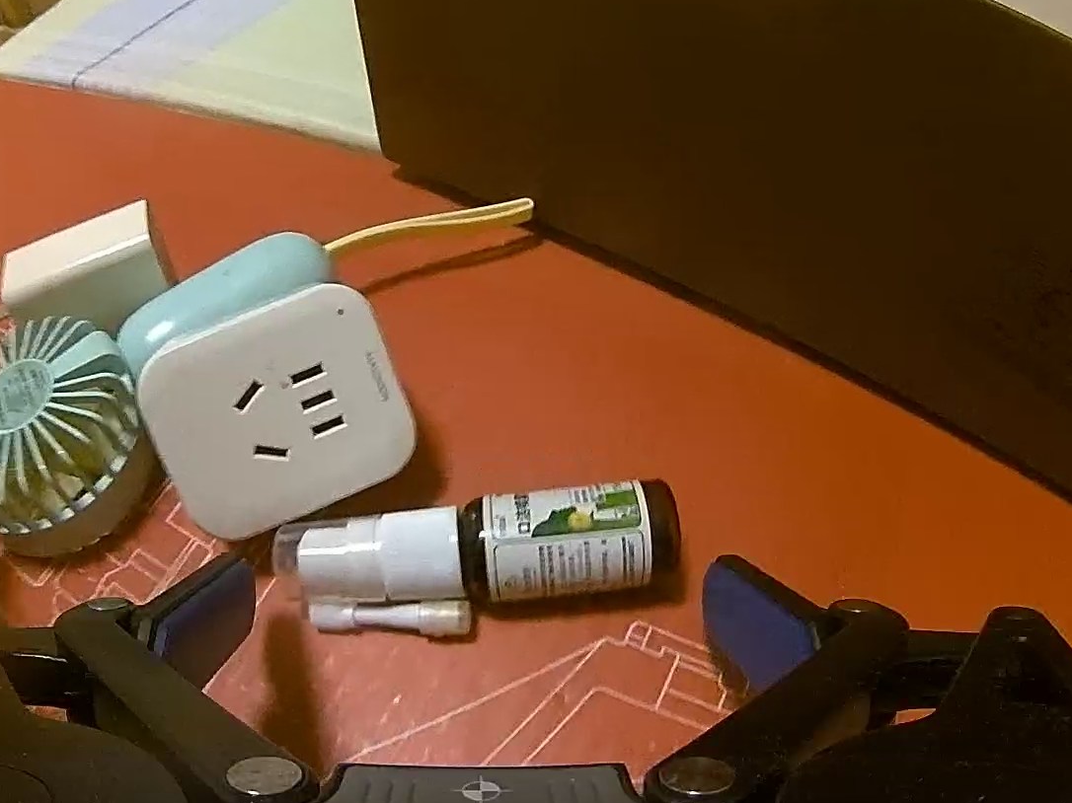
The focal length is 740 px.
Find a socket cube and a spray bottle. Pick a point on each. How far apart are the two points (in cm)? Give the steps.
Socket cube: pixel (275, 410), depth ≈ 15.8 cm
Spray bottle: pixel (492, 544), depth ≈ 15.2 cm
Gap in the image plane ≈ 5.5 cm
Depth gap = 15.8 − 15.2 = 0.6 cm
Straight-line distance = √(gap in the image plane² + depth gap²) = √(5.5² + 0.6²) = 5.5 cm
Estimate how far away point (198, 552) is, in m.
0.177
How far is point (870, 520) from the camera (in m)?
0.172
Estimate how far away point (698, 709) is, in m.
0.148
